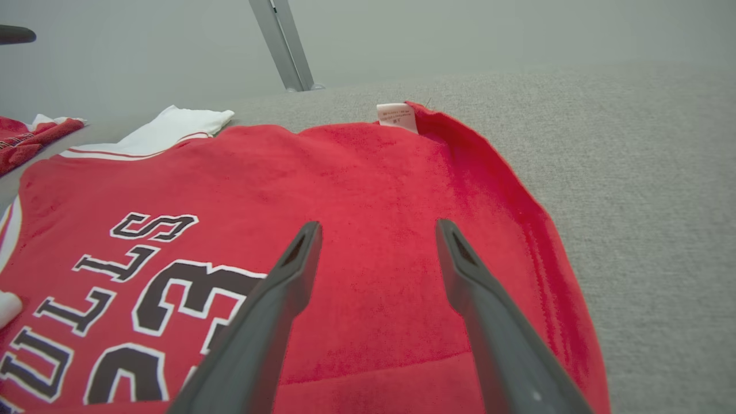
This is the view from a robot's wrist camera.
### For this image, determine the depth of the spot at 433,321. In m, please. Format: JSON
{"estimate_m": 0.13}

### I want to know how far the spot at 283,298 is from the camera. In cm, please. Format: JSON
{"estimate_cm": 8}

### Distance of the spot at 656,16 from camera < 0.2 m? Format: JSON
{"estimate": false}

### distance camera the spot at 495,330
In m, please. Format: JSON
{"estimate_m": 0.07}

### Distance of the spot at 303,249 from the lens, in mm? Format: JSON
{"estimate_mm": 93}

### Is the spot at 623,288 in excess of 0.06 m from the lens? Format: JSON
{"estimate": true}

